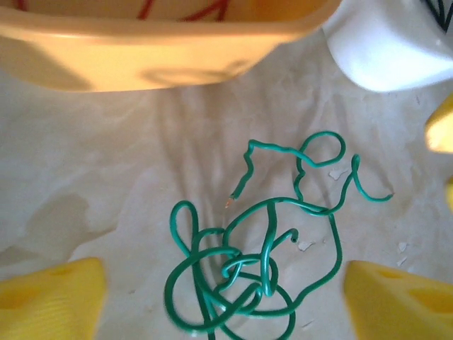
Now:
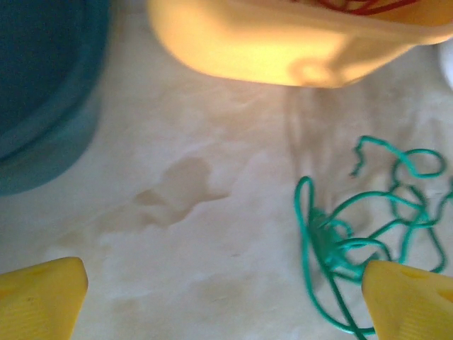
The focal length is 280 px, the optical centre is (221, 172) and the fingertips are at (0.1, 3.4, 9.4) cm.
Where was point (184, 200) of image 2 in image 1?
[60, 246]
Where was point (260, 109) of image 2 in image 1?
[141, 119]
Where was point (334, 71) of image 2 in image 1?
[202, 71]
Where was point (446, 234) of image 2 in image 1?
[351, 213]
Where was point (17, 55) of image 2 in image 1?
out of view
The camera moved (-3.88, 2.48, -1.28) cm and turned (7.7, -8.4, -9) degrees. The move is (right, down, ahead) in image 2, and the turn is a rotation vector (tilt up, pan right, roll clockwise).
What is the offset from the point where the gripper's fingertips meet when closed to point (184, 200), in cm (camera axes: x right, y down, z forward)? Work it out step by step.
In image 1: (60, 246)
Lens distortion: small
Corrected for the turn = (60, 246) rotated by (-7.7, 8.4, 9) degrees = (94, 258)
Shift in x = 94 − 184 = -90 px
Pixels from centre = 94 − 221 = -127 px
Depth = (focal length × move right − pixels from centre × move ahead) / shift = (280 × (-3.88) − (-127) × (-1.28)) / (-90) = (-1086.4 − 162.56) / (-90) = -1248.96 / (-90) = 13.9 cm
Right of the camera = (x − centre x) × depth / focal length = (184 − 221) × 13.9 / 280 = -1.8 cm
Down from the camera = (y − centre y) × depth / focal length = (200 − 172) × 13.9 / 280 = 1.4 cm
From the fingertips = (right, down, depth) − fingertips = (-1.8, 1.4, 13.9) − (0.1, 3.4, 9.4) = (-1.9, -2.0, 4.5) cm
Would the fingertips close on that exact spot? no
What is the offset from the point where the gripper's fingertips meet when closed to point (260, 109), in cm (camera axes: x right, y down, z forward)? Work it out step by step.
In image 1: (141, 119)
Lens distortion: small
Corrected for the turn = (141, 119) rotated by (-7.7, 8.4, 9) degrees = (191, 150)
Shift in x = 191 − 260 = -69 px
Pixels from centre = 191 − 221 = -30 px
Depth = (focal length × move right − pixels from centre × move ahead) / shift = (280 × (-3.88) − (-30) × (-1.28)) / (-69) = (-1086.4 − 38.4) / (-69) = -1124.8 / (-69) = 16.3 cm
Right of the camera = (x − centre x) × depth / focal length = (260 − 221) × 16.3 / 280 = 2.3 cm
Down from the camera = (y − centre y) × depth / focal length = (109 − 172) × 16.3 / 280 = -3.7 cm
From the fingertips = (right, down, depth) − fingertips = (2.3, -3.7, 16.3) − (0.1, 3.4, 9.4) = (2.2, -7.1, 6.9) cm
Would the fingertips close on that exact spot? no
